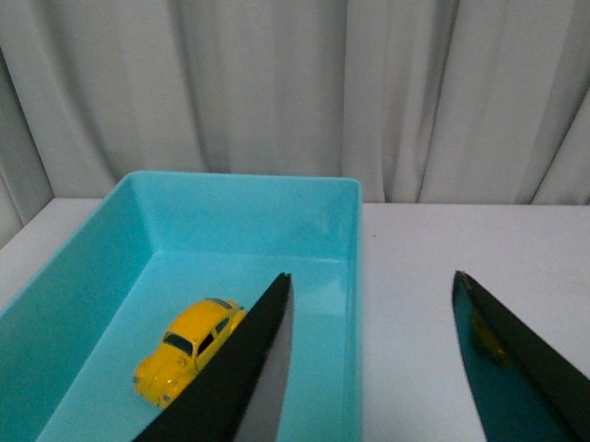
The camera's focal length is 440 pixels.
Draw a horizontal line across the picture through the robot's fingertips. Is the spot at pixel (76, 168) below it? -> No.
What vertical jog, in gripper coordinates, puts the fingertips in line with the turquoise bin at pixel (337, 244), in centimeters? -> You'd move 23.0 cm down.
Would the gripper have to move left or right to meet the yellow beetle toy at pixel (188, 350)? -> Confirmed: left.
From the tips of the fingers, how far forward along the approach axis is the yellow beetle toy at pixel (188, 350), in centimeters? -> That'd be 15.4 cm.
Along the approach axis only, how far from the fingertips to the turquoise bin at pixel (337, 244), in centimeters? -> 30.7 cm or so.
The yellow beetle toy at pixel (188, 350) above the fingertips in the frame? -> No.
